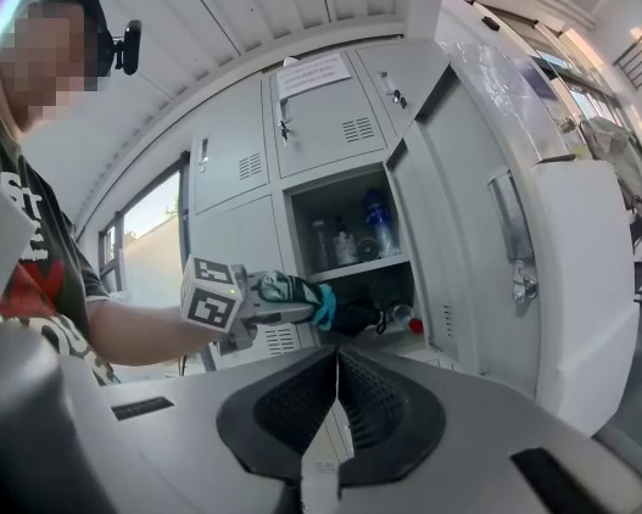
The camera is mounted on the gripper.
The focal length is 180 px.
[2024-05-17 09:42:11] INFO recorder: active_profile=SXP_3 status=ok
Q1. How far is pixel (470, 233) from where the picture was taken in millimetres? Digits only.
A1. 192

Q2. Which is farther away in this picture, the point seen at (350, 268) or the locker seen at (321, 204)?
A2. locker

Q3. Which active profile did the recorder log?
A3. SXP_3

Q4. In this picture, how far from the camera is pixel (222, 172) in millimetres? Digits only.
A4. 477

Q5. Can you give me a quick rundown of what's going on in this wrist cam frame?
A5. A person in a dark printed T-shirt is at a bank of grey metal lockers, with one locker open and bottles standing inside. Their arm reaches toward the open compartment with a device carrying a white cube with black square markers, and a dark item with teal trim is at its far end. The camera's own black gripper fingers are in the foreground, and there's a window on the left.

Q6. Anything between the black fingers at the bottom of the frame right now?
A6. No, the black fingers look empty.

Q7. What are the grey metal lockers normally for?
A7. They're for storing belongings securely.

